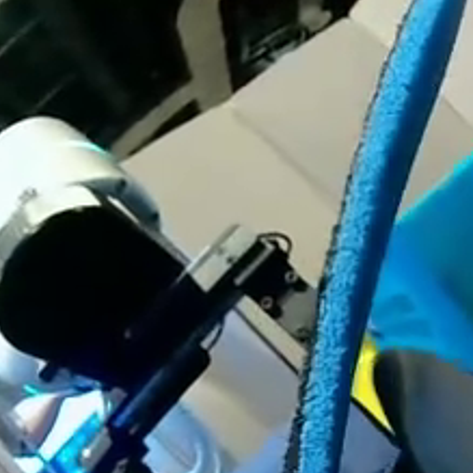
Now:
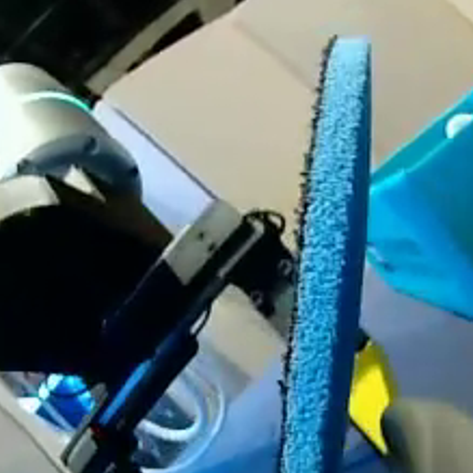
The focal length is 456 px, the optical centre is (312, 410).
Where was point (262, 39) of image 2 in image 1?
[257, 127]
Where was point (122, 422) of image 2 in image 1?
[135, 426]
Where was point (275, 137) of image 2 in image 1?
[269, 224]
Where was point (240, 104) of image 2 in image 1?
[237, 191]
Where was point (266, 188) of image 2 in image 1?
hidden
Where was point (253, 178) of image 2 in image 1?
hidden
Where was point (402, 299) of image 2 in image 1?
hidden
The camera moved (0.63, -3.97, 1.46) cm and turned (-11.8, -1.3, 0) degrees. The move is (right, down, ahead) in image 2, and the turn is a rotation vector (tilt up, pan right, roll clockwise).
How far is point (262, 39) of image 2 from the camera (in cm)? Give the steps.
Match in image 1: (257, 127)
Lens distortion: too large to triangulate
Depth by eye ≈ 149.1 cm
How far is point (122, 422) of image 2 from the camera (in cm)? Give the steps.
Match in image 1: (135, 426)
Lens distortion: too large to triangulate
Depth by eye ≈ 18.4 cm
